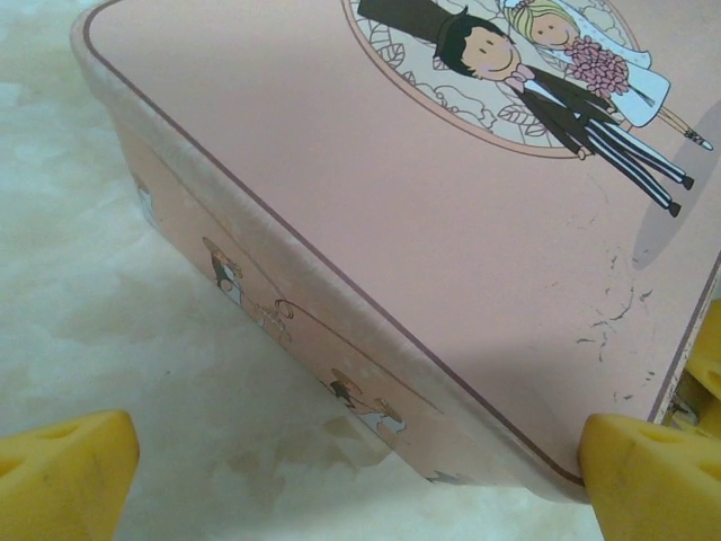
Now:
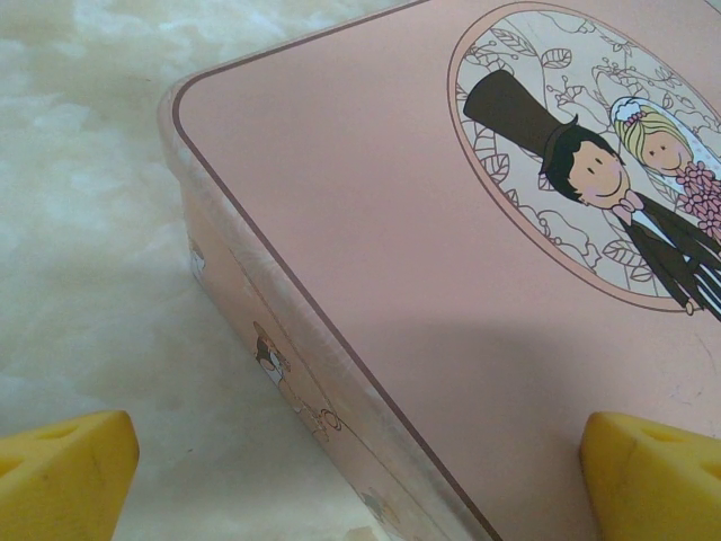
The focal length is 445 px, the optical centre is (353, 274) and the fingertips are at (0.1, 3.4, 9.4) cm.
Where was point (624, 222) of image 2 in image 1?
[517, 90]
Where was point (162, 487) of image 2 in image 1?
[146, 405]
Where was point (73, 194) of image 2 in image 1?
[20, 165]
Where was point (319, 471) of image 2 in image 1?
[292, 378]
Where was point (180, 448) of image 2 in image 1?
[158, 371]
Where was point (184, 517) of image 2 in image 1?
[170, 429]
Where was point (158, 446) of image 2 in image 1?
[138, 373]
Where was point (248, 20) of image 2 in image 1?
out of view
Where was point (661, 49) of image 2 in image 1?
out of view
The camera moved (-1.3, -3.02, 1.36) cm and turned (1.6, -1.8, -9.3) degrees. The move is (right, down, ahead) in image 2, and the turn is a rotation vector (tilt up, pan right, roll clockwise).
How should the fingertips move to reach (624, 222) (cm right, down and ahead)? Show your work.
Match in image 1: (517, 90)
Lens distortion: small
Corrected for the turn = (517, 90) rotated by (-1.6, 1.8, 9.3) degrees = (558, 132)
Parallax in y = 132 - 222 = -90 px
Pixels from centre = 132 - 274 = -142 px
Depth = (focal length · move down - pixels from centre · move ahead) / parallax = (445 · (-3.02) - (-142) · 1.36) / (-90) = (-1343.9 - (-193.12)) / (-90) = -1150.78 / (-90) = 12.8 cm
Right of the camera = (x - centre x) · depth / focal length = (624 - 353) · 12.8 / 445 = 7.8 cm
Down from the camera = (y - centre y) · depth / focal length = (222 - 274) · 12.8 / 445 = -1.5 cm
From the fingertips = (right, down, depth) - fingertips = (7.8, -1.5, 12.8) - (0.1, 3.4, 9.4) = (7.7, -4.9, 3.4) cm
Between the fingers? no
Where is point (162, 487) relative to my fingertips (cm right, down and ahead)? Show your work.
Match in image 1: (146, 405)
Lens distortion: small
Corrected for the turn = (146, 405) rotated by (-1.6, 1.8, 9.3) degrees = (142, 383)
Parallax in y = 383 - 487 = -104 px
Pixels from centre = 383 - 274 = 109 px
Depth = (focal length · move down - pixels from centre · move ahead) / parallax = (445 · (-3.02) - 109 · 1.36) / (-104) = (-1343.9 - 148.24) / (-104) = -1492.14 / (-104) = 14.3 cm
Right of the camera = (x - centre x) · depth / focal length = (162 - 353) · 14.3 / 445 = -6.1 cm
Down from the camera = (y - centre y) · depth / focal length = (487 - 274) · 14.3 / 445 = 6.8 cm
From the fingertips = (right, down, depth) - fingertips = (-6.1, 6.8, 14.3) - (0.1, 3.4, 9.4) = (-6.2, 3.4, 4.9) cm
Between the fingers? no
